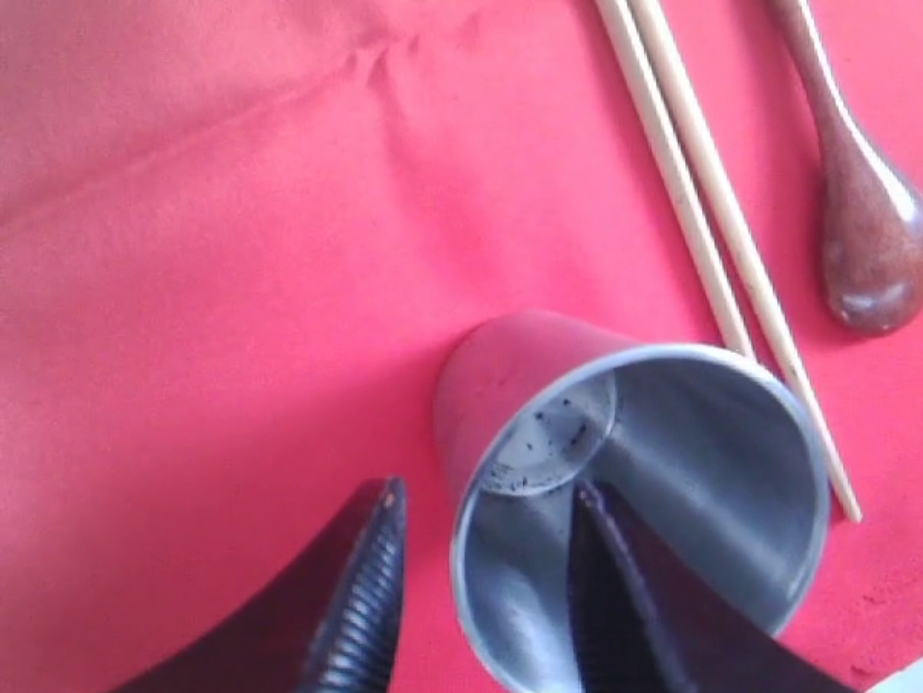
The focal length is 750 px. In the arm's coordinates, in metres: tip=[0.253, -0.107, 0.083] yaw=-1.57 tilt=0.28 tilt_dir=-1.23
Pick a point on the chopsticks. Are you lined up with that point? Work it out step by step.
Chopsticks: pixel (739, 244)
Going straight down, the gripper lands at: (473, 490)
Gap right in the picture ≈ 0.099 m
Gap up in the picture ≈ 0.029 m
Picture right, in the arm's axes = (cos(yaw), sin(yaw)) = (cos(-1.57), sin(-1.57)) = (0.001, -1.000)
Picture up, in the arm's axes = (-sin(yaw), cos(yaw)) = (1.000, 0.001)
Move = gap right × picture right + gap up × picture up = 0.099 × (0.001, -1.000) + 0.029 × (1.000, 0.001) = (0.029, -0.099) m
New position = tip + move = (0.253, -0.107) + (0.029, -0.099) = (0.282, -0.206) m
Length of the move = √(0.029² + (-0.099)²) = 0.103 m
Lined up (within 0.02 m)? 0.103 ≥ 0.02, so no
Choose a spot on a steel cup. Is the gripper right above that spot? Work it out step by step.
Steel cup: pixel (644, 462)
Going straight down, the gripper lands at: (473, 490)
Gap right in the picture ≈ 0.064 m
Gap up in the picture ≈ -0.028 m (measured in the arm's xy plane; from this camera angle, the point appears above the landing spot)
Picture right, in the arm's axes = (cos(yaw), sin(yaw)) = (cos(-1.57), sin(-1.57)) = (0.001, -1.000)
Picture up, in the arm's axes = (-sin(yaw), cos(yaw)) = (1.000, 0.001)
Move = gap right × picture right + gap up × picture up = 0.064 × (0.001, -1.000) + (-0.028) × (1.000, 0.001) = (-0.028, -0.064) m
New position = tip + move = (0.253, -0.107) + (-0.028, -0.064) = (0.225, -0.171) m
Length of the move = √((-0.028)² + (-0.064)²) = 0.070 m
Lined up (within 0.02 m)? 0.070 ≥ 0.02, so no
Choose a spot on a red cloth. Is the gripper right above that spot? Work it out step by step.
Red cloth: pixel (232, 307)
Going straight down, the gripper lands at: (473, 490)
Gap right in the picture ≈ -0.043 m
Gap up in the picture ≈ 0.017 m
Picture right, in the arm's axes = (cos(yaw), sin(yaw)) = (cos(-1.57), sin(-1.57)) = (0.001, -1.000)
Picture up, in the arm's axes = (-sin(yaw), cos(yaw)) = (1.000, 0.001)
Move = gap right × picture right + gap up × picture up = -0.043 × (0.001, -1.000) + 0.017 × (1.000, 0.001) = (0.017, 0.043) m
New position = tip + move = (0.253, -0.107) + (0.017, 0.043) = (0.270, -0.064) m
Length of the move = √(0.017² + 0.043²) = 0.046 m
Lined up (within 0.02 m)? 0.046 ≥ 0.02, so no
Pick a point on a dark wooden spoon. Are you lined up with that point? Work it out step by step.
Dark wooden spoon: pixel (867, 230)
Going straight down, the gripper lands at: (473, 490)
Gap right in the picture ≈ 0.138 m
Gap up in the picture ≈ 0.032 m
Picture right, in the arm's axes = (cos(yaw), sin(yaw)) = (cos(-1.57), sin(-1.57)) = (0.001, -1.000)
Picture up, in the arm's axes = (-sin(yaw), cos(yaw)) = (1.000, 0.001)
Move = gap right × picture right + gap up × picture up = 0.138 × (0.001, -1.000) + 0.032 × (1.000, 0.001) = (0.032, -0.138) m
New position = tip + move = (0.253, -0.107) + (0.032, -0.138) = (0.285, -0.245) m
Length of the move = √(0.032² + (-0.138)²) = 0.142 m
Lined up (within 0.02 m)? 0.142 ≥ 0.02, so no
